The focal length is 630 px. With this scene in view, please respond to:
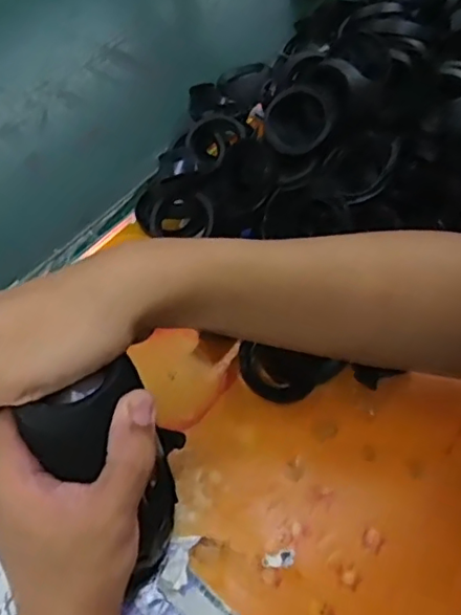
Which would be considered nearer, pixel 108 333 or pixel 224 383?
pixel 108 333

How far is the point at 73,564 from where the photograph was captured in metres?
0.323

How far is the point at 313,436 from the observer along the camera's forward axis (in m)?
0.475

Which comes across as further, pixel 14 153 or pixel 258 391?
pixel 14 153

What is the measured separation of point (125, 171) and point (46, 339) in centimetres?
32.7

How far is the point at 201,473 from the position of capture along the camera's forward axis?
0.459 m

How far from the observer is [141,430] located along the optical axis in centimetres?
31.6

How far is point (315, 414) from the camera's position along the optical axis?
48.1 centimetres

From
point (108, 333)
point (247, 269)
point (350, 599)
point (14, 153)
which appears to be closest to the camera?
point (108, 333)

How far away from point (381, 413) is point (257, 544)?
0.421ft

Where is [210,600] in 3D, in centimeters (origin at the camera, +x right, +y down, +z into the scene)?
(-1.4, 17.8, 41.9)

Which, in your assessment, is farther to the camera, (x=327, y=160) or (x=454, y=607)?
(x=327, y=160)

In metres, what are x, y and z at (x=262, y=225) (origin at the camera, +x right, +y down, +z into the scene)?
(0.024, -0.065, 0.492)

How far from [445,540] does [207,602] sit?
6.32 inches

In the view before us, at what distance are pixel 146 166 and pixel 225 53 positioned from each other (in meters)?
0.254

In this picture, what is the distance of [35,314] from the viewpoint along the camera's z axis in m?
0.300

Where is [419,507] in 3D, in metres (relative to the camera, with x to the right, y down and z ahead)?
(0.125, 0.131, 0.458)

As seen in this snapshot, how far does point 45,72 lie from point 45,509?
1.684 feet

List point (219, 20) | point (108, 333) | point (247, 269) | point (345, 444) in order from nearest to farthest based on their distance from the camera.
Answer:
point (108, 333), point (247, 269), point (345, 444), point (219, 20)

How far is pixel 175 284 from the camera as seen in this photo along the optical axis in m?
0.322

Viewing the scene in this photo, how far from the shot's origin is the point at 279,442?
0.472 m

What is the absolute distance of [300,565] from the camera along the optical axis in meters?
0.435

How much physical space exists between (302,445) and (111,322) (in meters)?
0.213
